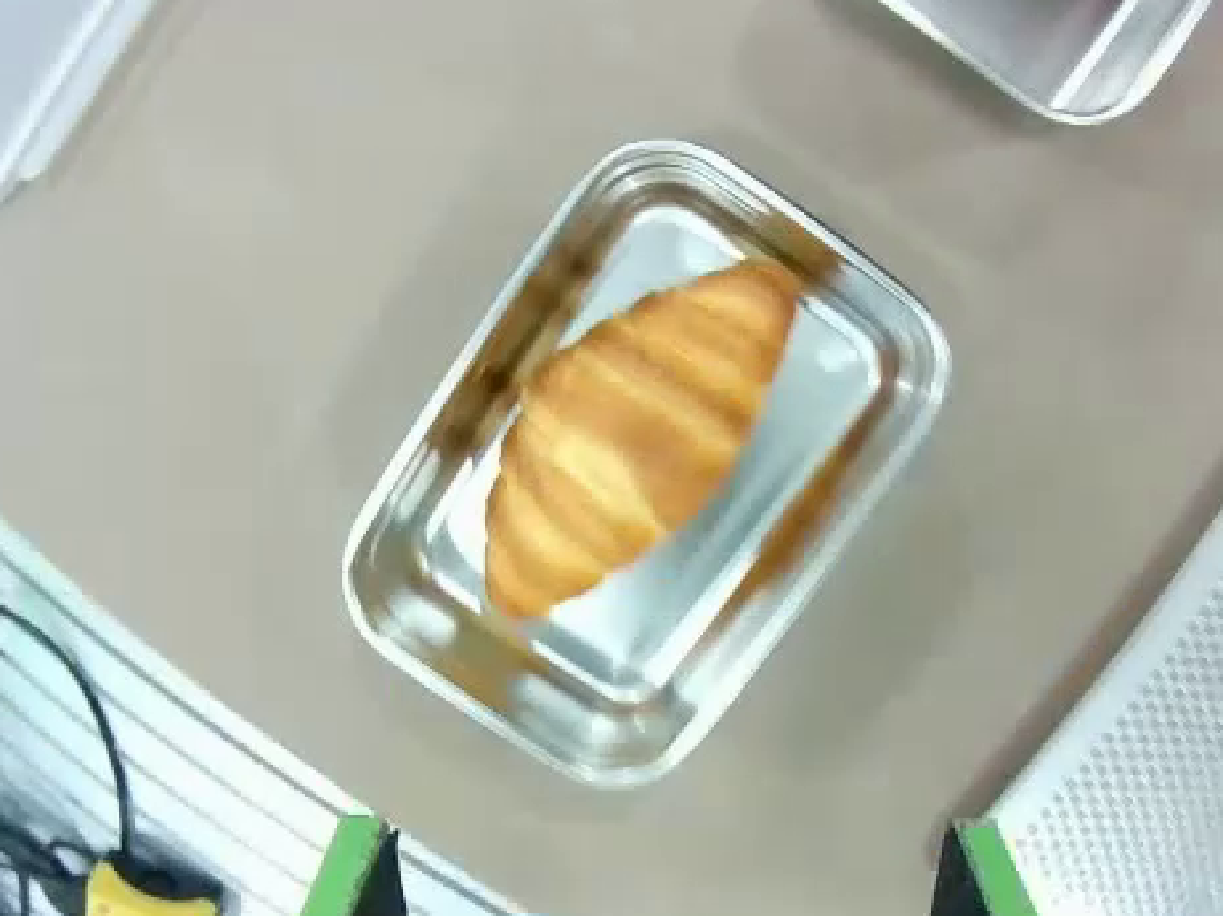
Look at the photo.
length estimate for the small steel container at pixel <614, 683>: 7.3 inches
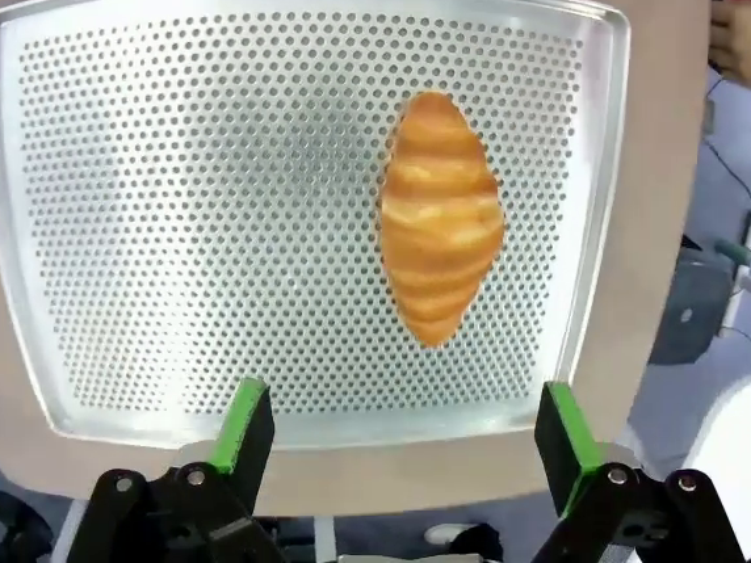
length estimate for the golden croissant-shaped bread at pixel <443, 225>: 5.6 inches
